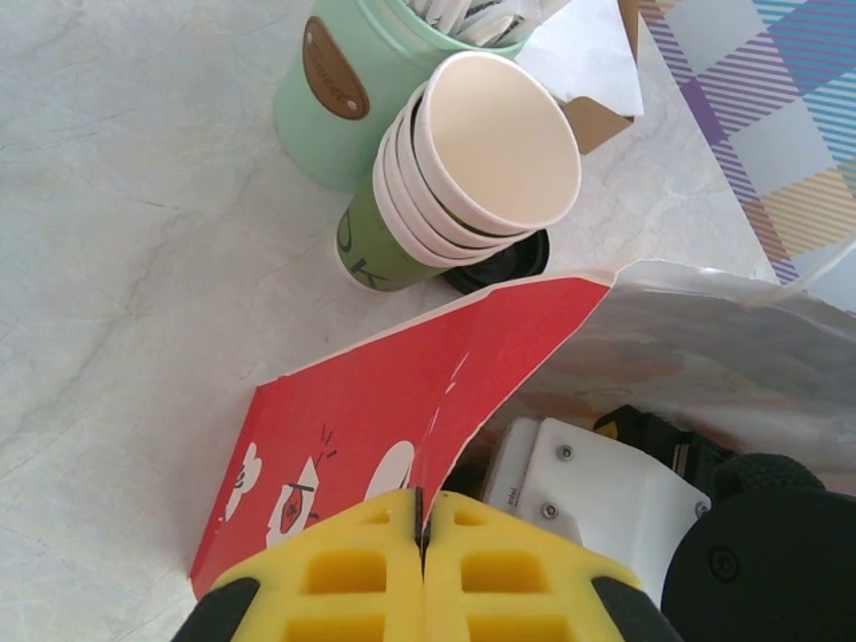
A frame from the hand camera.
With respect to the gripper tips, the lateral displacement of the red-and-white bag located at [401, 401] is 0.5 cm to the left.
To aim the arm at the green cutlery cup located at [321, 92], jog it 5.6 cm to the left and 5.9 cm up.
The fingertips would come level with the red-and-white bag located at [401, 401] after a forward move of 3.1 cm.
In camera coordinates, the green cutlery cup located at [321, 92] has a depth of 29.7 cm.
Seen from the wrist camera, the red-and-white bag located at [401, 401] sits off the gripper axis vertically, at 0.4 cm up.
